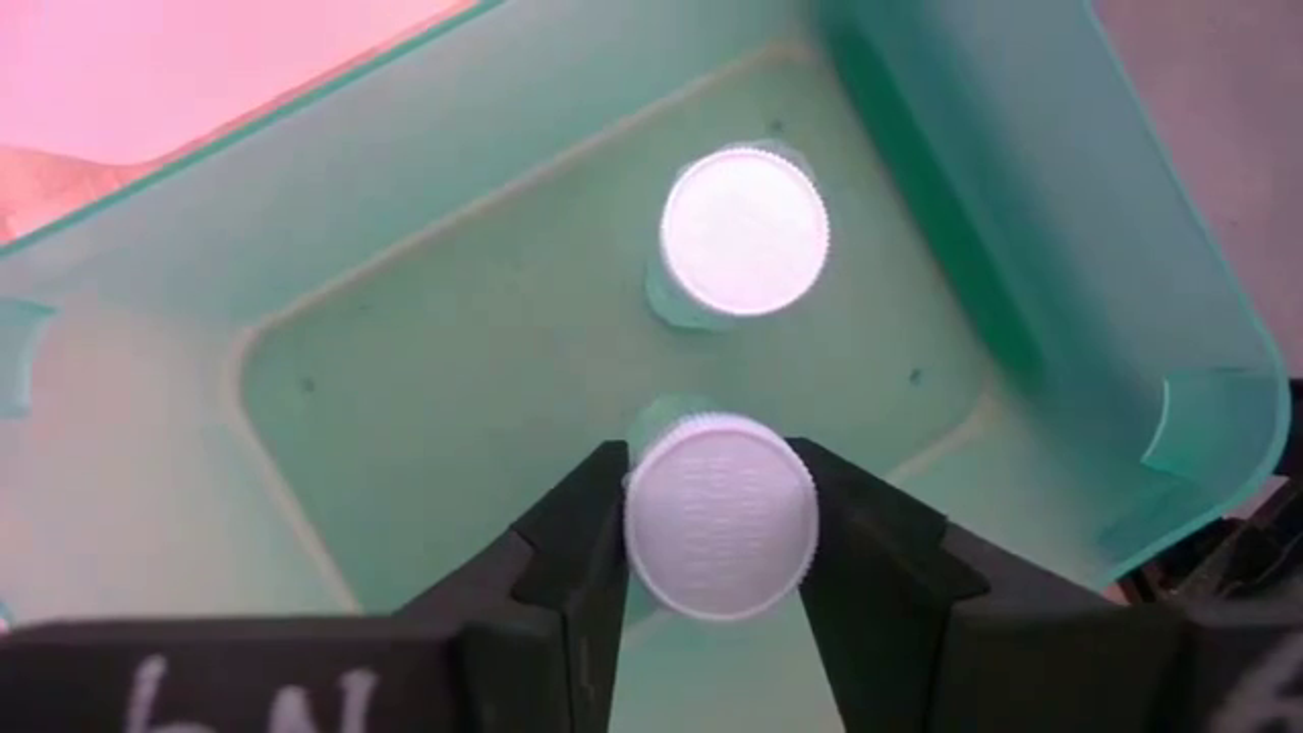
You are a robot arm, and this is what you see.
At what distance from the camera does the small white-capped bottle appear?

87 millimetres.

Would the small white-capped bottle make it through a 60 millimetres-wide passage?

Yep.

